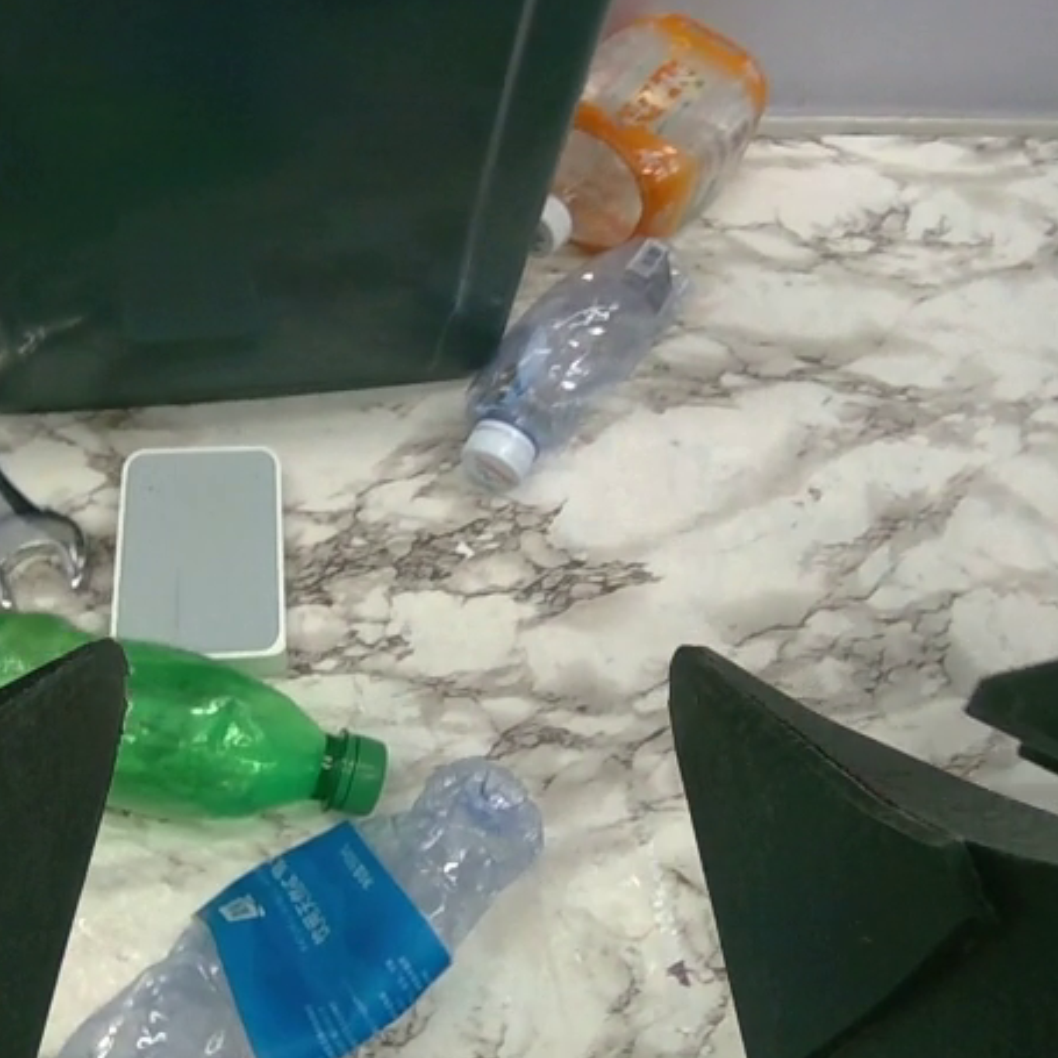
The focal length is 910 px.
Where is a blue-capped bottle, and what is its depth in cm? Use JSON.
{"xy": [594, 329], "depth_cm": 44.9}
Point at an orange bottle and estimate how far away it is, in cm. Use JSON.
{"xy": [670, 108], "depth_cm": 50.9}
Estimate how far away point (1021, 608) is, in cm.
44.0
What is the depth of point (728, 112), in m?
0.51
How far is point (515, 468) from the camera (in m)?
0.41
